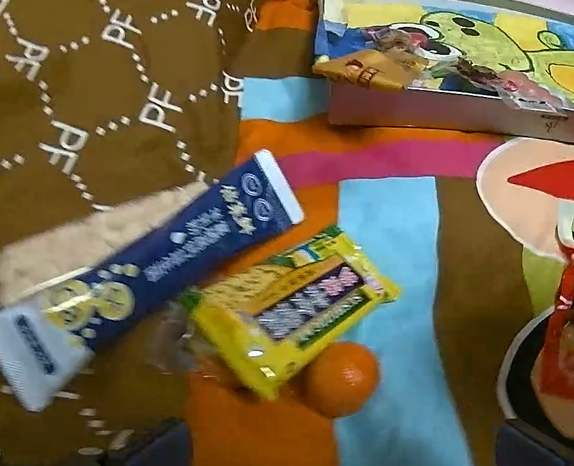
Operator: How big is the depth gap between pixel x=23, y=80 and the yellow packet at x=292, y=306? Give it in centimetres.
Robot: around 5.0 cm
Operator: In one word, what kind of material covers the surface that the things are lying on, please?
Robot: Fabric
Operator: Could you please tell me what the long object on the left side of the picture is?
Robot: A blue packet or tube
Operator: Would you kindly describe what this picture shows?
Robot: A blue packet or tube, a yellow packet and a round orange object lie on a colourful patterned cloth, with a box holding wrappers behind them.
